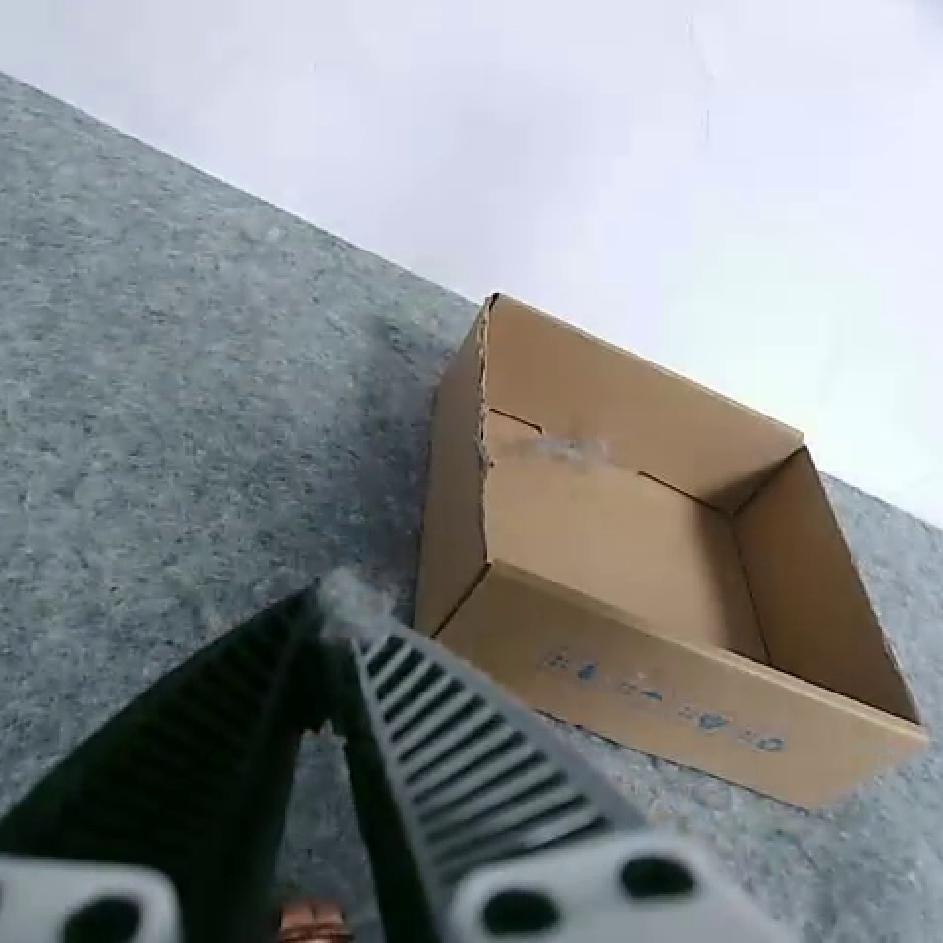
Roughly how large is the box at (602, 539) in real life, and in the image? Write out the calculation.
Real size ~ 16.9 cm
Opposite edges: (432, 461), (903, 678)
Apparent size = sqrt((903 - 432)**2 + (678 - 461)**2) = 519 px
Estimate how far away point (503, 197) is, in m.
0.41
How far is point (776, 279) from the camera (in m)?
0.42
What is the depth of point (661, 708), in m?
0.27
